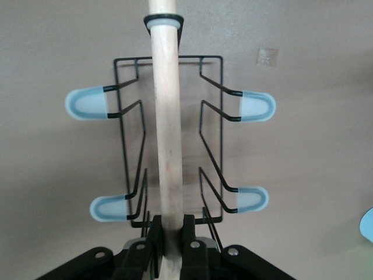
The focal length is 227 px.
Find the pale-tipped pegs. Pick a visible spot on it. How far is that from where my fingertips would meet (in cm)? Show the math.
Where the fingertips would meet: at (174, 228), depth: about 16.4 cm
Pale-tipped pegs: at (87, 104), depth: about 13.5 cm
Ahead = object depth - fingertip depth = 13.5 - 16.4 = -2.9 cm
Right of the fingertips: about -5.0 cm
Down from the fingertips: about -8.5 cm
Distance = sqrt(ahead^2 + right^2 + down^2) = sqrt((-2.9)^2 + (-5.0)^2 + (-8.5)^2) = 10.3 cm
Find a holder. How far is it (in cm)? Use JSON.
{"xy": [164, 23], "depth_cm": 11.4}
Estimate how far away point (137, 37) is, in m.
0.292
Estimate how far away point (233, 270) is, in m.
0.102
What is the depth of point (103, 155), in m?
0.334
